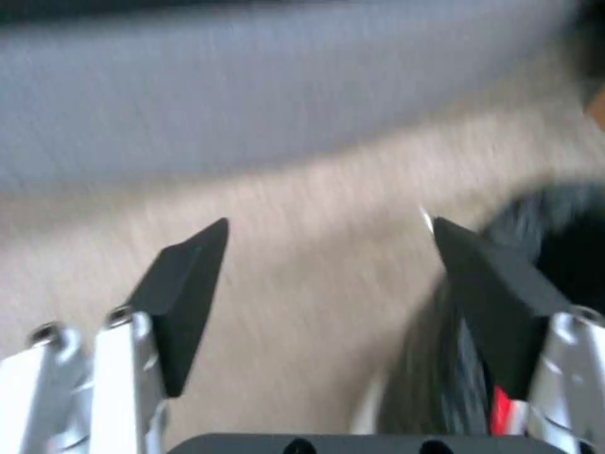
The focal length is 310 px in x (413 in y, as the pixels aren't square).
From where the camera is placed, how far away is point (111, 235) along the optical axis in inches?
16.60

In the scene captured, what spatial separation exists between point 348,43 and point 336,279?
23.5 centimetres

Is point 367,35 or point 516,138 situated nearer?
point 367,35

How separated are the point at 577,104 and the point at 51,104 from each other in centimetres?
98.2

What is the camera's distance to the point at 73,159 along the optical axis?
0.359 meters

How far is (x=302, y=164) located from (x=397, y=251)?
18.0 cm

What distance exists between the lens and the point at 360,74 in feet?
1.353

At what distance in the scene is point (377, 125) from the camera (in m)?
0.500

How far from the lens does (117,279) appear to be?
1.313 feet

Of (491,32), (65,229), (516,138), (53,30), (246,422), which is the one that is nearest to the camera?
(53,30)

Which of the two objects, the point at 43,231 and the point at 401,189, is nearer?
the point at 43,231

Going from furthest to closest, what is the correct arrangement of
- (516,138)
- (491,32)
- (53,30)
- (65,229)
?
(516,138)
(491,32)
(65,229)
(53,30)

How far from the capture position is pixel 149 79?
0.321 meters

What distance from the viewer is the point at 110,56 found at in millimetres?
298

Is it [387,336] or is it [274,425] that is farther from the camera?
[387,336]

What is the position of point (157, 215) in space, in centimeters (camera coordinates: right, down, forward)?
(-20.8, -1.6, 44.1)

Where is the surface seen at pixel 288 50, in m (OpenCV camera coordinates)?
(-0.016, -0.155, 0.354)

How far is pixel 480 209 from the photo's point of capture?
540 mm

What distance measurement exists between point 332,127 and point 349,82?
5.7 cm

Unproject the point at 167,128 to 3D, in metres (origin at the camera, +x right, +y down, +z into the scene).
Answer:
(-0.162, -0.091, 0.368)

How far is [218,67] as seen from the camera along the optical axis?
0.339 metres

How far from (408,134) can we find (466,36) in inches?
5.74

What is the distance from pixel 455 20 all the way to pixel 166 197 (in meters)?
0.455
